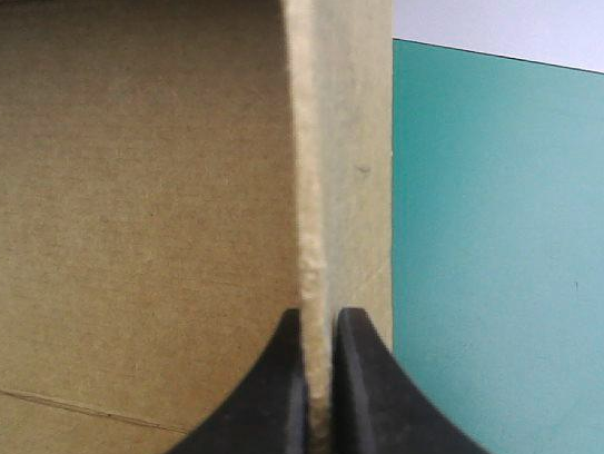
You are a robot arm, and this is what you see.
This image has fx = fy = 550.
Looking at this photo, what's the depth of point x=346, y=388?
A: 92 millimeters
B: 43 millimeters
A
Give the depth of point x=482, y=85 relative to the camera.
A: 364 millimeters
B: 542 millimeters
B
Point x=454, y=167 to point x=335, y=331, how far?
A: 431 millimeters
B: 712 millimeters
A
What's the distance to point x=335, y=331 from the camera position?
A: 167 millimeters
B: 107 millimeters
B
